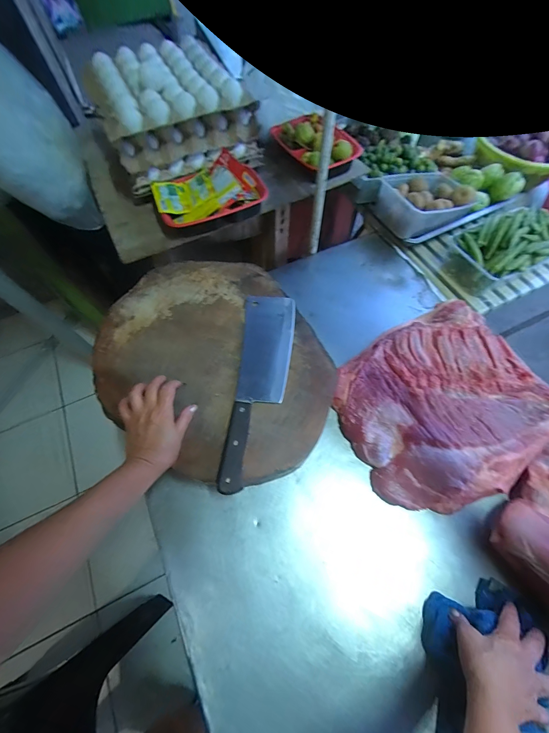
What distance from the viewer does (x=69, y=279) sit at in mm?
1059

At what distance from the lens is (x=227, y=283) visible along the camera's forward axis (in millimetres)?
609

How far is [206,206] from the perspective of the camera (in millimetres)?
600

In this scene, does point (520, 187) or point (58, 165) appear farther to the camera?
point (520, 187)

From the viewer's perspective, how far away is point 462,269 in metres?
0.723

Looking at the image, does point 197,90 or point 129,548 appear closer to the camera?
point 197,90

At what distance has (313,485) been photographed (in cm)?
53.8

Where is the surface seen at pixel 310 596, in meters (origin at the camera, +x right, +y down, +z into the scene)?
(0.057, 0.362, 0.467)

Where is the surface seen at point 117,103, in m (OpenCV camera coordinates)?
(-0.288, -0.483, 0.545)

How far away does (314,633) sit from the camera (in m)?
0.444

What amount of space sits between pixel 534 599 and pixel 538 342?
1.609 m

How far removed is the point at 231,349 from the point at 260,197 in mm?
325

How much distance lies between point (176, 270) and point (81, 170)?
1.133ft

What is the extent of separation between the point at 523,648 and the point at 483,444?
26.6 cm

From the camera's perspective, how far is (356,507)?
523 millimetres

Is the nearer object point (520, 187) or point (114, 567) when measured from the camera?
point (520, 187)

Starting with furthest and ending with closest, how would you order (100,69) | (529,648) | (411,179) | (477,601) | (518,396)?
(411,179) → (100,69) → (518,396) → (477,601) → (529,648)

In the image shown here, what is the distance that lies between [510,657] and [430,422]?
1.006 ft

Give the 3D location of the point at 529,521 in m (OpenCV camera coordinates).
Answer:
(0.381, 0.231, 0.441)

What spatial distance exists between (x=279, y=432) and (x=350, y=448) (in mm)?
163

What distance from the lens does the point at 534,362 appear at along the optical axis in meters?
1.391

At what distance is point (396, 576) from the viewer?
477 millimetres

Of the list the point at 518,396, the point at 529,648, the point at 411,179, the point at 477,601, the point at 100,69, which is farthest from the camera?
the point at 411,179
